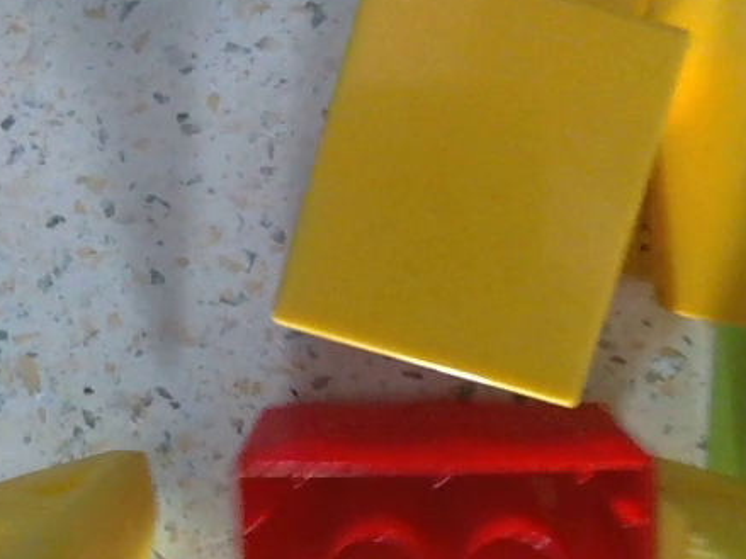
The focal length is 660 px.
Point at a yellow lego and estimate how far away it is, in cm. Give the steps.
Position in the image: (488, 148)
Opposite edges: (329, 114), (640, 203)
Apparent span = √((640 − 329)² + (203 − 114)²) = 323 px
Real span ≈ 3.1 cm
Distance from the camera = focal length × real span / apparent span = 660 × 3.1 / 323 = 6.3 cm
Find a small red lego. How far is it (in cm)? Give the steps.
Position in the image: (427, 527)
Opposite edges: (243, 527), (653, 527)
Apparent span = 653 − 243 = 410 px
Real span ≈ 4.7 cm
Distance from the camera = focal length × real span / apparent span = 660 × 4.7 / 410 = 7.6 cm
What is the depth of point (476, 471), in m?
0.075
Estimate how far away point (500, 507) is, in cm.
7.6
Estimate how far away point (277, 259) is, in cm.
9.7
